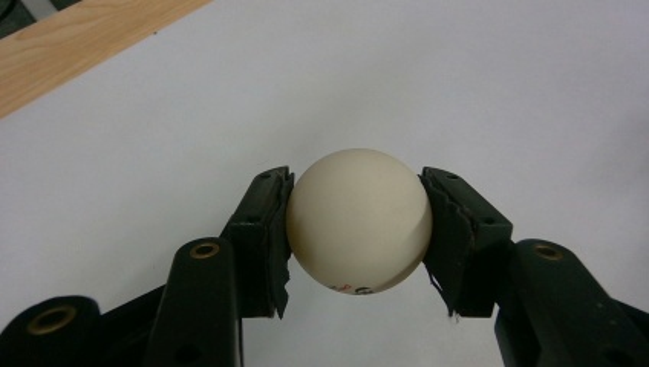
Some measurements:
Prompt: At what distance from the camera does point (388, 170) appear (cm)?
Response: 7.6 cm

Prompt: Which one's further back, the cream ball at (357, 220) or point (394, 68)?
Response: point (394, 68)

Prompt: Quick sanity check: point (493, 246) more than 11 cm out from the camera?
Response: nope

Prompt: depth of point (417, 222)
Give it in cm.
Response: 7.3 cm

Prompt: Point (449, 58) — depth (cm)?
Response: 26.7 cm

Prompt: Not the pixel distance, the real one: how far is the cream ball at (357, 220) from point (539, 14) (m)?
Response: 0.332 m

